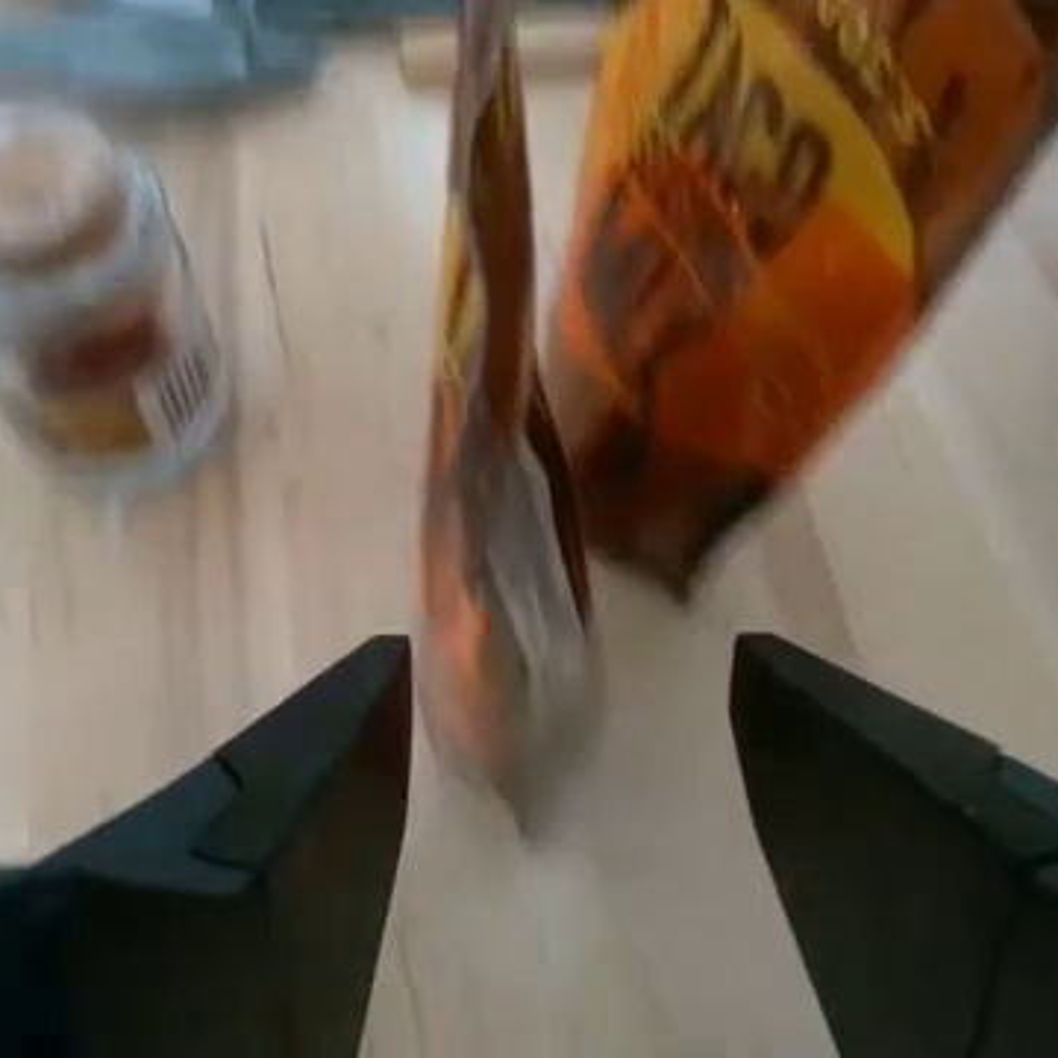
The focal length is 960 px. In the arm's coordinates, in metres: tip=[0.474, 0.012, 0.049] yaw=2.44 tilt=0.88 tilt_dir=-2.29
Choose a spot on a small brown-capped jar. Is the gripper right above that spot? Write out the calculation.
Small brown-capped jar: pixel (77, 280)
Spot straight below the gripper: (547, 805)
Offset right in the image: about -0.074 m
Offset up in the image: about 0.066 m
Image right, in the arm's axes = (cos(yaw), sin(yaw)) = (cos(2.44), sin(2.44)) = (-0.764, 0.645)
Image up, in the arm's axes = (-sin(yaw), cos(yaw)) = (-0.645, -0.764)
Move = offset right * image right + offset up * image up = -0.074 * (-0.764, 0.645) + 0.066 * (-0.645, -0.764) = (0.014, -0.098) m
New position = tip + move = (0.474, 0.012) + (0.014, -0.098) = (0.488, -0.086) m
Length of the move = sqrt(0.014^2 + (-0.098)^2) = 0.099 m
Lined up (within 0.02 m)? 0.099 >= 0.02, so no
